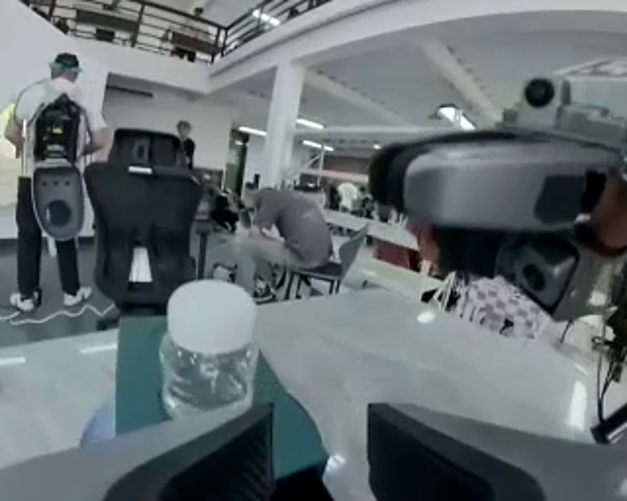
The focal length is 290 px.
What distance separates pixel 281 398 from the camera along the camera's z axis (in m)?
0.252

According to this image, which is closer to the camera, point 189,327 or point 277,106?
point 189,327

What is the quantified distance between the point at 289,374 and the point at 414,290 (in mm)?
2156

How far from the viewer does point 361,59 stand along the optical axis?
132.48 inches

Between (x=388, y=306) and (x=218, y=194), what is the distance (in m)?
5.820

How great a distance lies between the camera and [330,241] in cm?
209.5

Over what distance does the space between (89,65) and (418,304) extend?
4.000 meters

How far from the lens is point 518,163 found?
82 mm

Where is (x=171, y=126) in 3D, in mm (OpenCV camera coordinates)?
(-2720, -2391, 5146)

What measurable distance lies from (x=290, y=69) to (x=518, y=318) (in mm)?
3402

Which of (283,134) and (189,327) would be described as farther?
(283,134)

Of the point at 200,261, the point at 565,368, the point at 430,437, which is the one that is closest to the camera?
the point at 430,437

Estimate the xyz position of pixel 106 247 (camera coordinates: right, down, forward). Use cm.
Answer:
(-98.4, -1.9, 124.9)

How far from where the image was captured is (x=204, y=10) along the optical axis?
4412 millimetres

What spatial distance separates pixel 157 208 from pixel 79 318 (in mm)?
1194

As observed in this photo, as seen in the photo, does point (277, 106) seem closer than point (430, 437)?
No

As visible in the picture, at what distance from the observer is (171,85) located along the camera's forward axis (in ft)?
14.471

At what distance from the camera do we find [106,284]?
124.2 cm

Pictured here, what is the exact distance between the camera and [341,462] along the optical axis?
0.949 feet

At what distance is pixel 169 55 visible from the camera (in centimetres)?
425.0

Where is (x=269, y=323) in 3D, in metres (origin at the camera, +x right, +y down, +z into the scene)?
(-0.090, 0.149, 0.584)

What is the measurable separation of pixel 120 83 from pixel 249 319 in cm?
582.8

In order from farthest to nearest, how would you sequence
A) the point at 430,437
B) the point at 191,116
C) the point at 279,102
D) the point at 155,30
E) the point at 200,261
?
the point at 191,116 → the point at 155,30 → the point at 279,102 → the point at 200,261 → the point at 430,437
